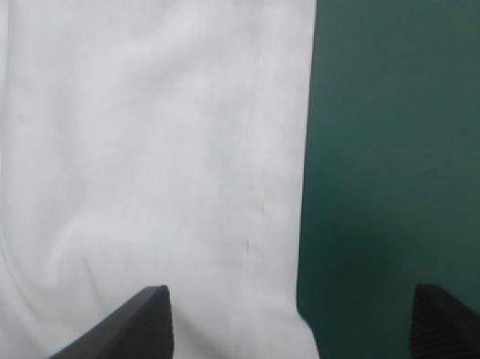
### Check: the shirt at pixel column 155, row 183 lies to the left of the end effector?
Yep

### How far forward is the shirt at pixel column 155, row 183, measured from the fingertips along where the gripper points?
Around 0.074 metres

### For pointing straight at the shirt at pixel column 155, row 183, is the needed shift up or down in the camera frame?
Up

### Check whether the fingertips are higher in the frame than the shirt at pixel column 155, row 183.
Nope

